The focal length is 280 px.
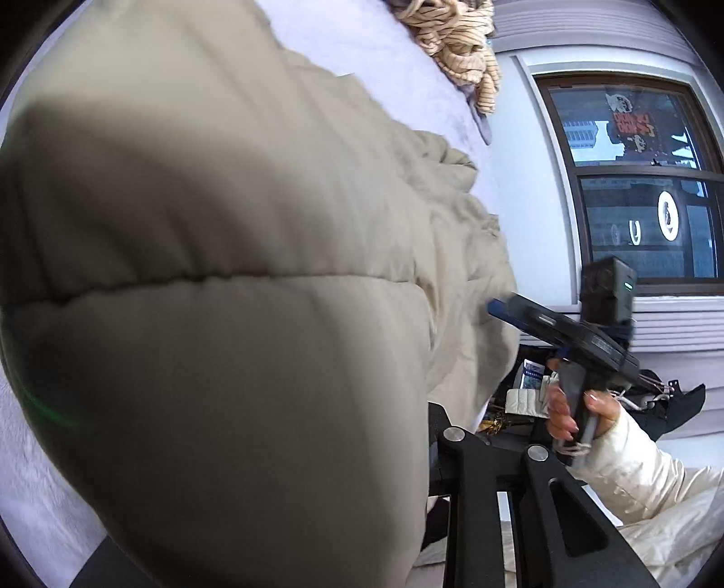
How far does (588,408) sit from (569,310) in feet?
3.966

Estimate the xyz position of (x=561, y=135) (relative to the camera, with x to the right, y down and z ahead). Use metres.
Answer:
(1.090, -0.957, 1.031)

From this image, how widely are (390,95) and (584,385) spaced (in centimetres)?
41.3

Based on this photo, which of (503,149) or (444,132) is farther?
(503,149)

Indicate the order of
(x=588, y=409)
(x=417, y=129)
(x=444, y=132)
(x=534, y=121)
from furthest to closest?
(x=534, y=121) > (x=444, y=132) > (x=417, y=129) > (x=588, y=409)

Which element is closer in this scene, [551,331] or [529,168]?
[551,331]

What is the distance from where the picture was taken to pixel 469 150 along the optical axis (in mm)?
585

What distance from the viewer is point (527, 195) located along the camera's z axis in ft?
3.774

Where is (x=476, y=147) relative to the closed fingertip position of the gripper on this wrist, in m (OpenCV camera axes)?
(0.320, -0.496, 0.528)

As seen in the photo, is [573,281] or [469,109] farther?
[573,281]

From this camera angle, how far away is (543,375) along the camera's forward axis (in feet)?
3.474

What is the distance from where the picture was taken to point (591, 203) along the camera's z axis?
42.43 inches

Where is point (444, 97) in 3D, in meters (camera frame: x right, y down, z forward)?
(0.187, -0.495, 0.497)

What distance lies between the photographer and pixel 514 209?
1199 mm

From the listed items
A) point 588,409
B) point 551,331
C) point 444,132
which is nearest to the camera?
point 588,409

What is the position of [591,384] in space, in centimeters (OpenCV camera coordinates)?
(22.4, 7.4, 20.1)

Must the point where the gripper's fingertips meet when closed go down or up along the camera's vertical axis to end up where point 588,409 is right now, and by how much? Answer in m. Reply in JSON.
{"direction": "down", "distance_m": 0.065}

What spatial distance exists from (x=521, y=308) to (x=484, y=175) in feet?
1.867

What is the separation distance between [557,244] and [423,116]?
1.130 metres

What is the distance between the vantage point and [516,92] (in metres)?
1.031

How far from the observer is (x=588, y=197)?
108.0cm

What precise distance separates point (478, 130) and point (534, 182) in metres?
0.620

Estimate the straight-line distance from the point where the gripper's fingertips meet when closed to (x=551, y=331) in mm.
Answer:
236

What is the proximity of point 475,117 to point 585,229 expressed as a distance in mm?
873

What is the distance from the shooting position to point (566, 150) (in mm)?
1039

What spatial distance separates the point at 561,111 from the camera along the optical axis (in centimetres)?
103.6
